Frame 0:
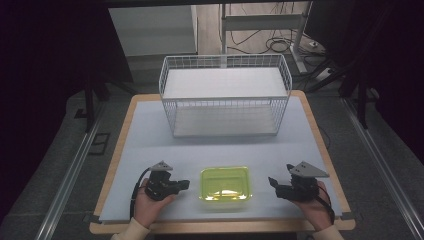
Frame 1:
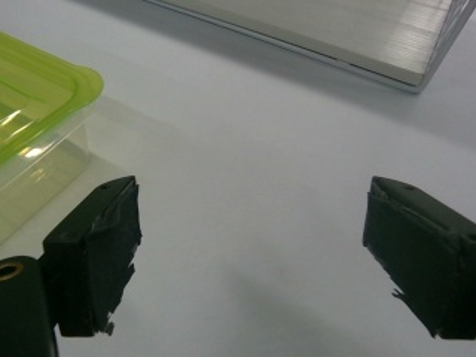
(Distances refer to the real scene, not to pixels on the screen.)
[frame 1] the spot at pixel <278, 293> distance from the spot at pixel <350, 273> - 3.6 cm
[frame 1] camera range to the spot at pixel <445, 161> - 20.0 cm
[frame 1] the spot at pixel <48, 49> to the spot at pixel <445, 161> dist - 29.5 cm
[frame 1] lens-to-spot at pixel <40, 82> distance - 15.2 cm
